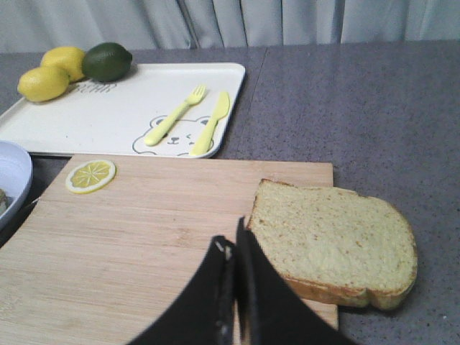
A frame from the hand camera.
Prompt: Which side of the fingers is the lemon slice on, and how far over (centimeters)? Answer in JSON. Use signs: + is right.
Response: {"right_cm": -17}

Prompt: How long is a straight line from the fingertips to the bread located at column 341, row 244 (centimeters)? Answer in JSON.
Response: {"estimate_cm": 21}

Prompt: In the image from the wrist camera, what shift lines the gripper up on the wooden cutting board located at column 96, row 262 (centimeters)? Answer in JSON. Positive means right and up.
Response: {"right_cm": -13, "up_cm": -13}

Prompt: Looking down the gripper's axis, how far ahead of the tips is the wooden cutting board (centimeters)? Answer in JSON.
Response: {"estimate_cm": 18}

